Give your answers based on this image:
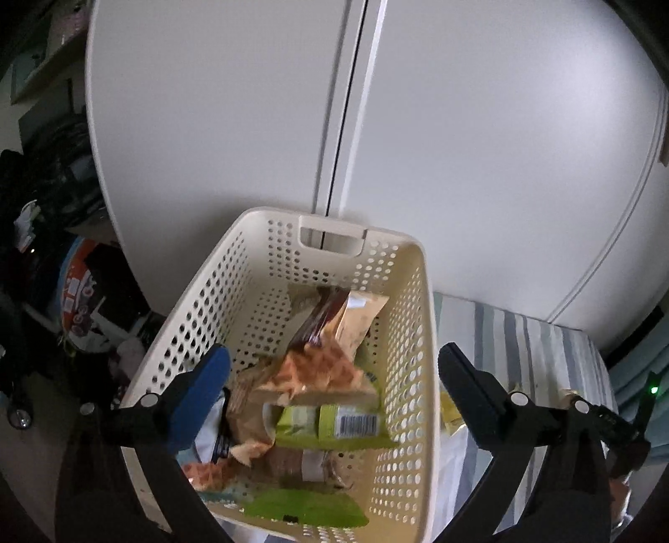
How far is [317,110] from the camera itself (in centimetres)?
21.8

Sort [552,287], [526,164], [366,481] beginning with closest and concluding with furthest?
[366,481] < [526,164] < [552,287]

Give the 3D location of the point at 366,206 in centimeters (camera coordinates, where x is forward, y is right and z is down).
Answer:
(28.9, 3.8, -7.6)

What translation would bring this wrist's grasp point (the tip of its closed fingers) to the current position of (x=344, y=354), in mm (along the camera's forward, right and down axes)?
(27, 7, 17)

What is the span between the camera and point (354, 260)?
28.5 centimetres

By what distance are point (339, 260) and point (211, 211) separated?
0.193m

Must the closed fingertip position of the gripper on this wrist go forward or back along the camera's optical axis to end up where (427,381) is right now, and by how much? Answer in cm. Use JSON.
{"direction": "forward", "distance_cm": 2.3}

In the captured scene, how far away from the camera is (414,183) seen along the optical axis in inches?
10.13

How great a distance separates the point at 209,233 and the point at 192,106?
18.9cm

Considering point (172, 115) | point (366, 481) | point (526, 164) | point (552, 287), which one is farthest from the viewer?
point (552, 287)

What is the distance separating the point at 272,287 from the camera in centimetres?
32.0

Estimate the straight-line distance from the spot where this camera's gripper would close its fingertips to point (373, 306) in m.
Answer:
0.067

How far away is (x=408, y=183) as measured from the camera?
0.848 feet

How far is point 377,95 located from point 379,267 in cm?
18.4

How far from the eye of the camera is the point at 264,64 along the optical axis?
0.187 metres

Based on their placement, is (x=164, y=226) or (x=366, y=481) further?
(x=164, y=226)

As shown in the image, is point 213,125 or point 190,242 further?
point 190,242

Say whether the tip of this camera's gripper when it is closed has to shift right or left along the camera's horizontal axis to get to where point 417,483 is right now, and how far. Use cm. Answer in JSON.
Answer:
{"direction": "right", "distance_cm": 5.0}

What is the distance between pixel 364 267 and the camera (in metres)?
0.289

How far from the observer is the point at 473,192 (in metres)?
0.247

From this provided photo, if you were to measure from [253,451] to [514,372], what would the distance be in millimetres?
334

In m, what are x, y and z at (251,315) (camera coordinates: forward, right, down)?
(0.283, -0.094, 0.050)

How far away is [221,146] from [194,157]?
0.154 feet

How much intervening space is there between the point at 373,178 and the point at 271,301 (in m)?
0.185

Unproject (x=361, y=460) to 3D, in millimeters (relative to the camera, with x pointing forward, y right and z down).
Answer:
(184, 25, 168)

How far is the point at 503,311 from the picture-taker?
34.9cm

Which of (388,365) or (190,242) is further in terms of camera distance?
(190,242)
